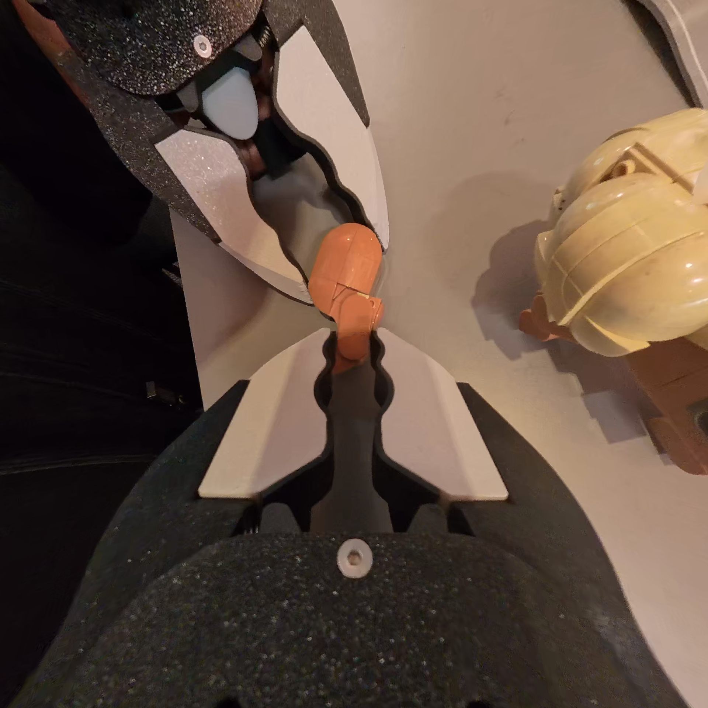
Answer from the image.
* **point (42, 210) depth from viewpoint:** 0.17 m
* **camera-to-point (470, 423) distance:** 0.08 m
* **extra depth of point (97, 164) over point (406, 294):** 0.03 m
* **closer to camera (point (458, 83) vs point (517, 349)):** point (517, 349)
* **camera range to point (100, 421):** 0.14 m
